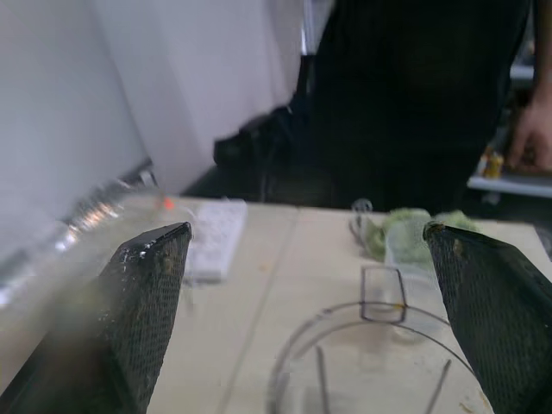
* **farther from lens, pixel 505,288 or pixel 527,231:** pixel 527,231
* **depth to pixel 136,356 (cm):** 6.4
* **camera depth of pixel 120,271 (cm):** 6.7
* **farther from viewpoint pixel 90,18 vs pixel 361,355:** pixel 90,18
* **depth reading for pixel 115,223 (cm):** 55.5
